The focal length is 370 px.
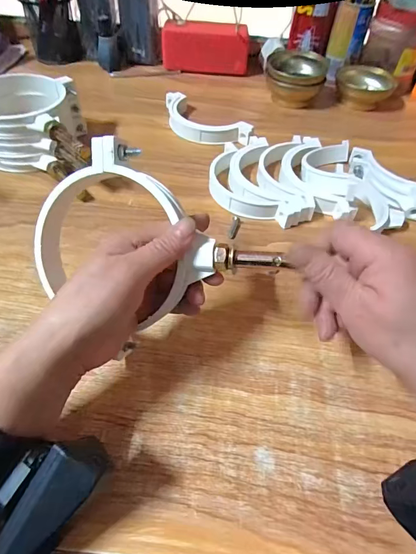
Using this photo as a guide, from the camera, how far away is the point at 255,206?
0.404 metres

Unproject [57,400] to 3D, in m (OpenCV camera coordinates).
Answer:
(-0.087, 0.072, 0.213)

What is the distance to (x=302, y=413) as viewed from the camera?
0.270 m

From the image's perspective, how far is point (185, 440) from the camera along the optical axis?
254 millimetres

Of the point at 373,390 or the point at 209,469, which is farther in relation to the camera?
the point at 373,390

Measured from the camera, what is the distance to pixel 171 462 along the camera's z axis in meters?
0.245

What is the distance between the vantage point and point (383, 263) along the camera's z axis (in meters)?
0.201

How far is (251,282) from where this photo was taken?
0.347 metres

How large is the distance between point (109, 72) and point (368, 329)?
66.3cm

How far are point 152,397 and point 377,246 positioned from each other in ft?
0.610

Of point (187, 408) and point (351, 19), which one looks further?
point (351, 19)

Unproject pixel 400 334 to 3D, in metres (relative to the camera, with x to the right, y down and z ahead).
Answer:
(0.101, 0.030, 0.192)

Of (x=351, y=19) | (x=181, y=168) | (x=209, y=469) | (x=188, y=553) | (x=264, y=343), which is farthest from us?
(x=351, y=19)

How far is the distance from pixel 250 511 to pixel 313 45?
701 millimetres

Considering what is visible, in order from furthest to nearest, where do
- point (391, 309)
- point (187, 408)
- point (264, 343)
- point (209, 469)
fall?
point (264, 343)
point (187, 408)
point (209, 469)
point (391, 309)

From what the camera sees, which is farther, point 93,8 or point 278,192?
point 93,8

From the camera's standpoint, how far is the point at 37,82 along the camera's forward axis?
478 millimetres

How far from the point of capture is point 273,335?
0.314m

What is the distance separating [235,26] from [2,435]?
69.2cm

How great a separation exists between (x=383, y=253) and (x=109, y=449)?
213mm

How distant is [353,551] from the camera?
217 millimetres

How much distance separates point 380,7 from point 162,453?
74.2cm

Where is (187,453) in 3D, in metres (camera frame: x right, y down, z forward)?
(-0.014, 0.120, 0.249)
